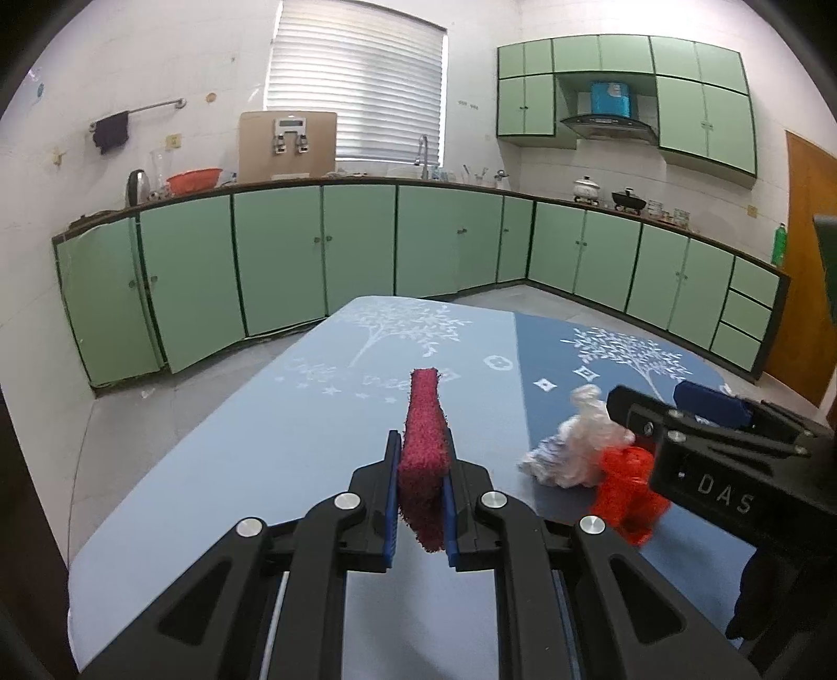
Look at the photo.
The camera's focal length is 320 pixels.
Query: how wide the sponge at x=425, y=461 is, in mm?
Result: 15 millimetres
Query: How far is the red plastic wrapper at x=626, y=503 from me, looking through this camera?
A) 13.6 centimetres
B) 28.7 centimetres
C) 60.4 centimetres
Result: A
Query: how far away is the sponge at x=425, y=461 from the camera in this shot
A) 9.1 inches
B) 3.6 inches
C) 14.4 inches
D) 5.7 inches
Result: B
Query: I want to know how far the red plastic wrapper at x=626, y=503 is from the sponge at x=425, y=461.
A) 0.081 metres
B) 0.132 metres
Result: B
